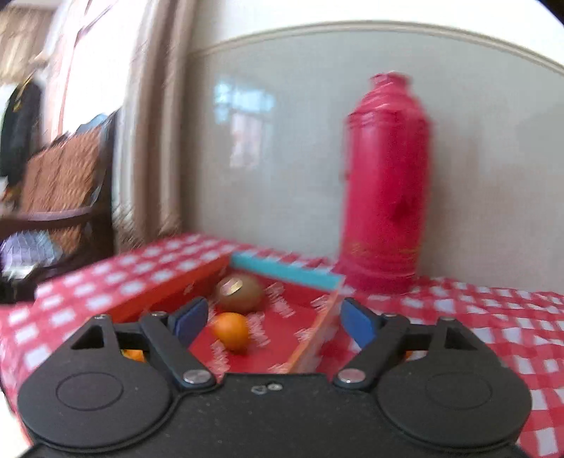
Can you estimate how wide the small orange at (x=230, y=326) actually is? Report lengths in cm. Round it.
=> About 4 centimetres.
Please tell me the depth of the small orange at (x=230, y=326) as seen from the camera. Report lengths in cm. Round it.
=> About 25 centimetres.
